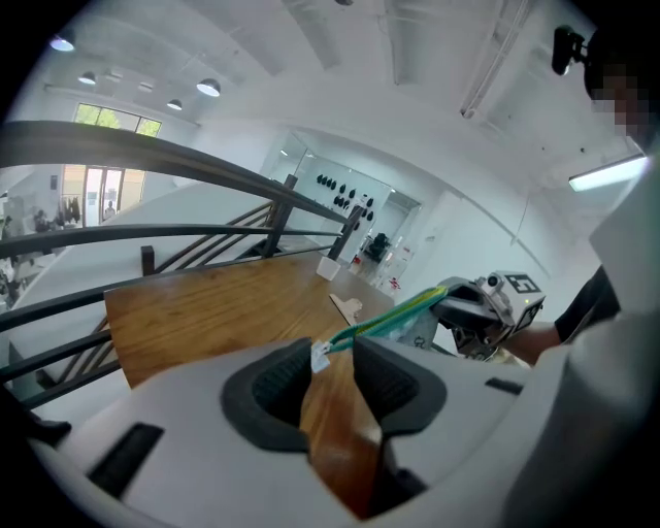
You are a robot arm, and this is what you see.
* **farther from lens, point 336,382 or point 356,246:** point 356,246
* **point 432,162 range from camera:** 1714 mm
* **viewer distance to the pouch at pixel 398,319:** 160 mm
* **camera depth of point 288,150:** 3695 mm
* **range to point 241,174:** 449 mm
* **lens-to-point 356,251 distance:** 4219 mm
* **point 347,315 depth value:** 506 mm
